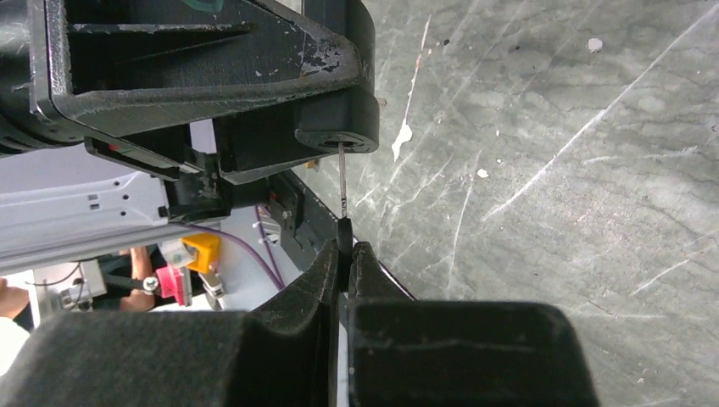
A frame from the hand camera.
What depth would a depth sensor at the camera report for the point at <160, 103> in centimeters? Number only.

10.0

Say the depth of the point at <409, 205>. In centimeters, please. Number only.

31.1

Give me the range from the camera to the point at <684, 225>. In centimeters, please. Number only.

16.4

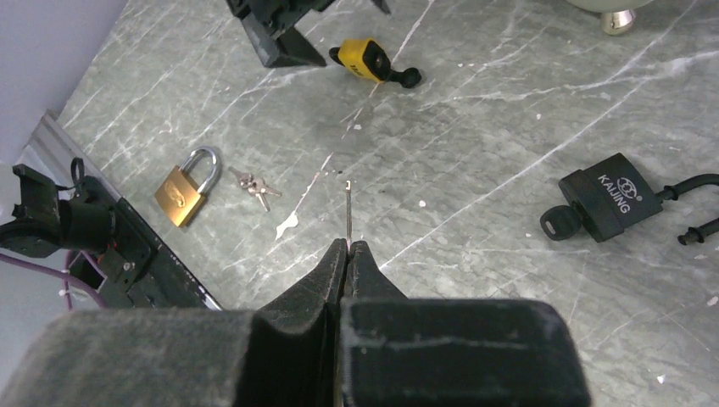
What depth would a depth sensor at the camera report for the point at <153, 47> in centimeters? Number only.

56.1

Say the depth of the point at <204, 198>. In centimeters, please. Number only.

46.1

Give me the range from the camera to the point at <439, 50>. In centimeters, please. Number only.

38.1

